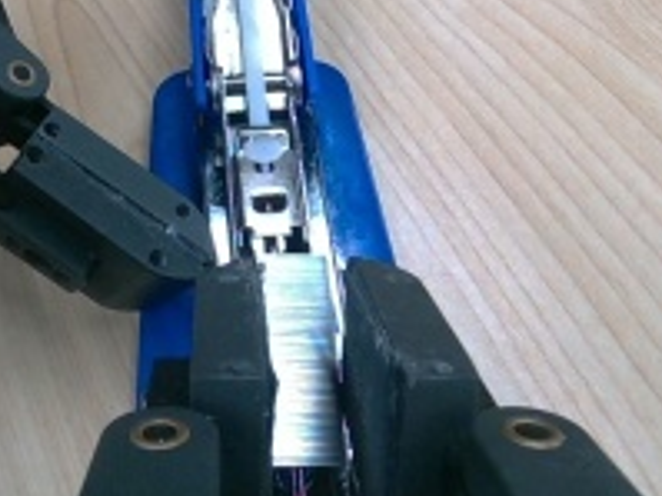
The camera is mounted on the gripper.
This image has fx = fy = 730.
The distance from pixel (600, 148) to the open magazine channel at (264, 204) is 0.10 meters.
From pixel (400, 24) to pixel (354, 371) it is 0.14 meters.
In this image, the depth of the open magazine channel at (264, 204) is roughly 0.13 meters.
Relative to the camera, pixel (134, 454) sits at a depth of 0.06 meters.
Pixel (68, 411) lies at roughly 0.14 meters from the camera.
The range from the camera to pixel (600, 148) is 0.19 meters.
